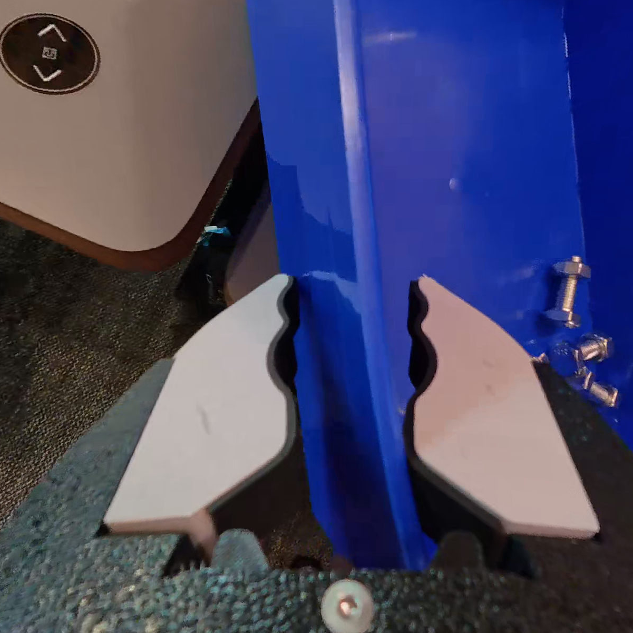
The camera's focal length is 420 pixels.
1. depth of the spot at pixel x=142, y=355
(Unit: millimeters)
It's roughly 876 millimeters from the lens.
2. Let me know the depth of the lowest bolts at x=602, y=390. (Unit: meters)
About 0.217 meters from the camera.
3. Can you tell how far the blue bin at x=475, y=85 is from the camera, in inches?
Somewhere near 7.9 inches.
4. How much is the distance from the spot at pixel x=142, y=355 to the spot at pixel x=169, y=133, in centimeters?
I get 76.0 centimeters.
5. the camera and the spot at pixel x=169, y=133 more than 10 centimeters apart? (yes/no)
Yes
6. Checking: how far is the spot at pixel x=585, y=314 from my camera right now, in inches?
9.1 inches from the camera.
